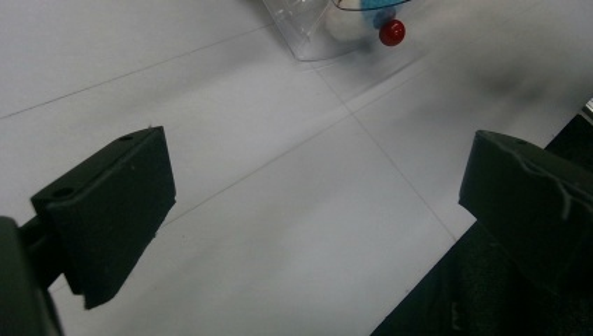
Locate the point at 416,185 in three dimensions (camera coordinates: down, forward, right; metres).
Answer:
(0.011, 0.200, 0.079)

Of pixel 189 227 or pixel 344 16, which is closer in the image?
pixel 189 227

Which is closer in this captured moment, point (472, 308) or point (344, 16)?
point (472, 308)

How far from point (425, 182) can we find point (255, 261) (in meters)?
0.124

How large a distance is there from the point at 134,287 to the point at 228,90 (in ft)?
0.401

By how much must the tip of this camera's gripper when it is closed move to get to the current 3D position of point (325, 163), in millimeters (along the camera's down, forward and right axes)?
(1, 82, 13)

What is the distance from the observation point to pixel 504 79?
0.878 feet

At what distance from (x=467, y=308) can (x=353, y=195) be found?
9.2 centimetres

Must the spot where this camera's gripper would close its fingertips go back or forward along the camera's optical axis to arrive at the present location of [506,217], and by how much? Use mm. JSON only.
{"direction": "back", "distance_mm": 31}

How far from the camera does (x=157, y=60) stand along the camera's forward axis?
189mm

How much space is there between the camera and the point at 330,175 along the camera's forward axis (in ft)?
0.615

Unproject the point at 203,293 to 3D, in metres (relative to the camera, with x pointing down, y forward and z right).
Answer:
(0.059, 0.144, -0.044)

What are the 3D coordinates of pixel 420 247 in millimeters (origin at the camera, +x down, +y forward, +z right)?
(48, 183, 75)

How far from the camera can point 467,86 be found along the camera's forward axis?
0.251 m

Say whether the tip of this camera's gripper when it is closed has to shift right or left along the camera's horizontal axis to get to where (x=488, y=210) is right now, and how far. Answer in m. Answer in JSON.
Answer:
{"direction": "right", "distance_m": 0.048}

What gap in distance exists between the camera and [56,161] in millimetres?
151

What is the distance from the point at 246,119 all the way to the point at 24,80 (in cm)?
12.1

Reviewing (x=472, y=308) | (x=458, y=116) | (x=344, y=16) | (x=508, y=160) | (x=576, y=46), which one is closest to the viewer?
(x=508, y=160)

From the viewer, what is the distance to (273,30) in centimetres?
22.5

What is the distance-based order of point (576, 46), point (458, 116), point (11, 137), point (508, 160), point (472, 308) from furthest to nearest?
point (576, 46), point (458, 116), point (472, 308), point (11, 137), point (508, 160)

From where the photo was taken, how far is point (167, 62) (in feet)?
0.626

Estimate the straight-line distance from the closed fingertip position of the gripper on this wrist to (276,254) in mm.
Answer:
74

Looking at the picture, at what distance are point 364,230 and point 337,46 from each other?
0.463 feet

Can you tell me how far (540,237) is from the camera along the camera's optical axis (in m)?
0.067

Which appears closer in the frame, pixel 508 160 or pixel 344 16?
pixel 508 160

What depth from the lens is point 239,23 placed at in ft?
0.718

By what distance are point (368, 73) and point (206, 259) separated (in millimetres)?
173
